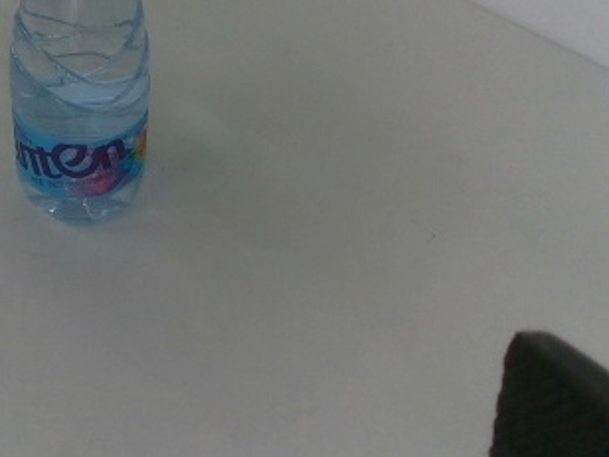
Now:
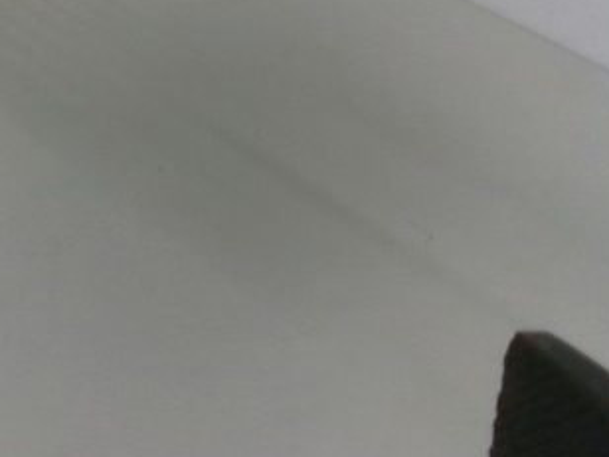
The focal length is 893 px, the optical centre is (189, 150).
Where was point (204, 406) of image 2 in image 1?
[208, 412]
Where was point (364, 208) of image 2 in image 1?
[372, 209]
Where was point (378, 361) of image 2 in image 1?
[389, 365]
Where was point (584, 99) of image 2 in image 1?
[594, 100]
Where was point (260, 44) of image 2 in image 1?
[262, 42]
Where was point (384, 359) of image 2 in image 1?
[395, 363]
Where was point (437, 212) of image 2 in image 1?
[447, 213]
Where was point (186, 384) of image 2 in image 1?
[190, 390]
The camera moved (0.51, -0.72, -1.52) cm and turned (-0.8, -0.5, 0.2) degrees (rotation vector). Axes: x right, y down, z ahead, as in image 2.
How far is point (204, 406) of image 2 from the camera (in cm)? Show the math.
Match in image 1: (208, 412)
Lens distortion: small
Corrected for the turn = (208, 412) rotated by (0.8, 0.5, -0.2) degrees = (217, 398)
Shift in x = 217 - 204 = 13 px
Pixels from centre = 217 - 189 = 28 px
Depth = (focal length × move right - pixels from centre × move ahead) / shift = (893 × 0.51 - 28 × (-1.52)) / 13 = (455.43 - (-42.56)) / 13 = 497.99 / 13 = 38.3 cm
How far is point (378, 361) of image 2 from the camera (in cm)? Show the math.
Match in image 1: (389, 365)
Lens distortion: small
Corrected for the turn = (389, 365) rotated by (0.8, 0.5, -0.2) degrees = (397, 352)
Shift in x = 397 - 378 = 19 px
Pixels from centre = 397 - 189 = 208 px
Depth = (focal length × move right - pixels from centre × move ahead) / shift = (893 × 0.51 - 208 × (-1.52)) / 19 = (455.43 - (-316.16)) / 19 = 771.59 / 19 = 40.6 cm
